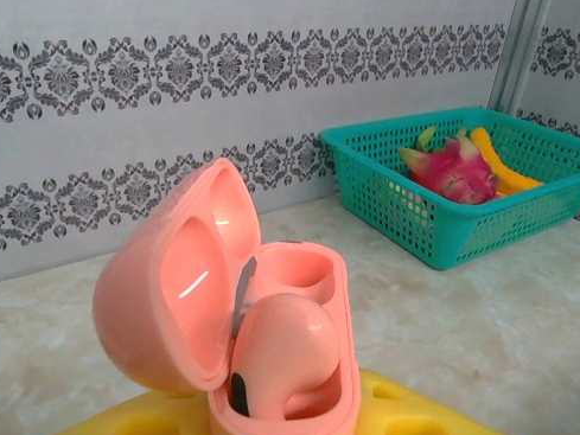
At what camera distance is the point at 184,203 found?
0.240ft

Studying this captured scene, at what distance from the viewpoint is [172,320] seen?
0.185ft

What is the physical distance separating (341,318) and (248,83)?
51.0 centimetres

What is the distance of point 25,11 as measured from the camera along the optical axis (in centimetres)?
40.4

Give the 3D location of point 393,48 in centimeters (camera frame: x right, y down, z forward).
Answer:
(14.3, -23.6, 65.6)

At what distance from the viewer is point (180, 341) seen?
57 mm

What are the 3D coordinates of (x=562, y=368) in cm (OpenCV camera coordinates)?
(25.0, 13.8, 42.7)

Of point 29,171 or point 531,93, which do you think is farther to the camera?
point 531,93

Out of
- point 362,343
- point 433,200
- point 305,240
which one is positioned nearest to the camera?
point 362,343

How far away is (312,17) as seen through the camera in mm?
565

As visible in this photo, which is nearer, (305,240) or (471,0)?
(305,240)

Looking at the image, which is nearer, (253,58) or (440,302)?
(440,302)

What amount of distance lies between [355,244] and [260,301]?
0.537 meters

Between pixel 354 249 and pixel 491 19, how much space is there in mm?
452

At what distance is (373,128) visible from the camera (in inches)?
26.92

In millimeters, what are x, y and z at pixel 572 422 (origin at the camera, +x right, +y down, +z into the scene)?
(229, 166, 376)

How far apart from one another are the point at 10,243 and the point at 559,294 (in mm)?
601

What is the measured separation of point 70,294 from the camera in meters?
0.476

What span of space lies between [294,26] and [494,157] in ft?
1.154

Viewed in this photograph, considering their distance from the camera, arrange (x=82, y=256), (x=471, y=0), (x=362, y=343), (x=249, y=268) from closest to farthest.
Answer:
(x=249, y=268) < (x=362, y=343) < (x=82, y=256) < (x=471, y=0)

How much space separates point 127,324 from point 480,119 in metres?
0.828

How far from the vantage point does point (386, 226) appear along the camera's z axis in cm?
60.2

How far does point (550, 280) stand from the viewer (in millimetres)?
550
